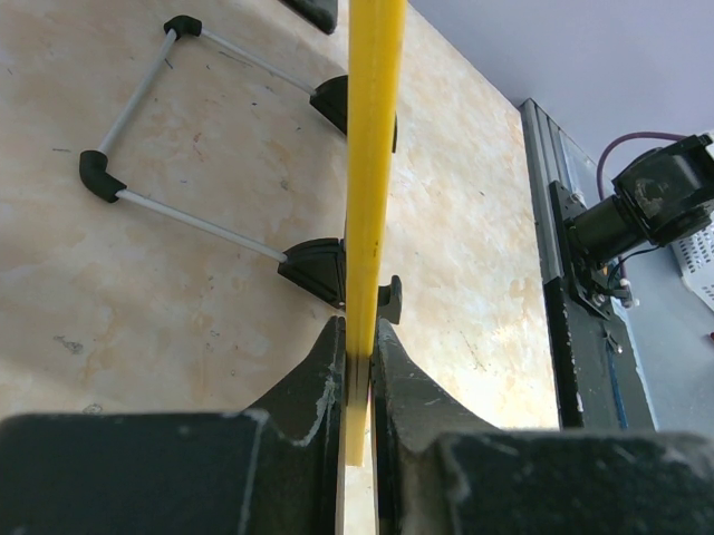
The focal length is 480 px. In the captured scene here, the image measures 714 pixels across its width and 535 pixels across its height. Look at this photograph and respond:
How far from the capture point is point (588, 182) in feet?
2.413

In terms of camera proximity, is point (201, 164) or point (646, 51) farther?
point (646, 51)

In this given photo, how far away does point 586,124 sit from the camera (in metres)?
0.778

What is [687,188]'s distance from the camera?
444 mm

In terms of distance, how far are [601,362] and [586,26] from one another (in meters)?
0.495

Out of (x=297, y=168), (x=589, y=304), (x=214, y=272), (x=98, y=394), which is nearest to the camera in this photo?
(x=98, y=394)

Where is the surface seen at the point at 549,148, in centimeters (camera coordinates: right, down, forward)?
(27.3, -16.9, 68.1)

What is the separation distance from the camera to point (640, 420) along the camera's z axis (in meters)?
0.432

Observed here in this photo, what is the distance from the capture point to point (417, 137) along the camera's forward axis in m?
0.442

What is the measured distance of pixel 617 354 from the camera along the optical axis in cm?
47.4

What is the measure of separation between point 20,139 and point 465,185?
35.7cm

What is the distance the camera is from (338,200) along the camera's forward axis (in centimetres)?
31.9

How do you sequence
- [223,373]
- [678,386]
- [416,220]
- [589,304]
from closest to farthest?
[223,373]
[416,220]
[589,304]
[678,386]

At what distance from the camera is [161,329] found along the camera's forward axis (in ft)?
0.658

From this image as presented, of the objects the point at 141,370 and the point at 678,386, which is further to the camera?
the point at 678,386

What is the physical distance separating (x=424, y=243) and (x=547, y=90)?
1.722 feet

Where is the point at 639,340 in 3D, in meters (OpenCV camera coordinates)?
(0.319, 0.082, 0.538)

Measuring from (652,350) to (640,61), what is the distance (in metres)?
0.430

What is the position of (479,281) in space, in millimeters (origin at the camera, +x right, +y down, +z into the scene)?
(97, 11, 384)

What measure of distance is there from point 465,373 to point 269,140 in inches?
7.75

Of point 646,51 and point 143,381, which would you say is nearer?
point 143,381

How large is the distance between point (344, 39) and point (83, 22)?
0.811 ft

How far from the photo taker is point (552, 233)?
1.723ft
